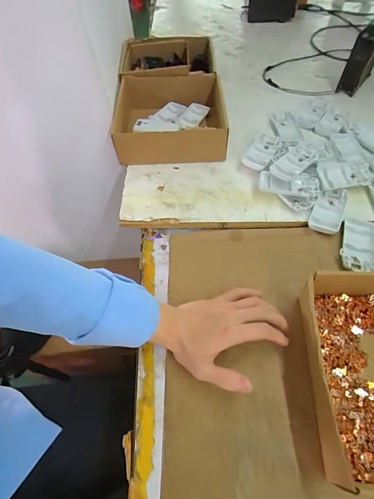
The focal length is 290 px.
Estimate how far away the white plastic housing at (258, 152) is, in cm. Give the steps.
Edges: (272, 136), (249, 168)
Real span: about 7.5 cm
Span in pixels = sqrt((272 - 249)^2 + (168 - 136)^2) = 39 px
Depth = focal length * real span / span in pixels = 290 * 7.5 / 39 = 55.8 cm
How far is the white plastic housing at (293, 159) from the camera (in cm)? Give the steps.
Edges: (276, 177), (311, 146)
Real span: about 8.2 cm
Span in pixels = sqrt((311 - 276)^2 + (177 - 146)^2) = 47 px
Depth = focal length * real span / span in pixels = 290 * 8.2 / 47 = 50.6 cm
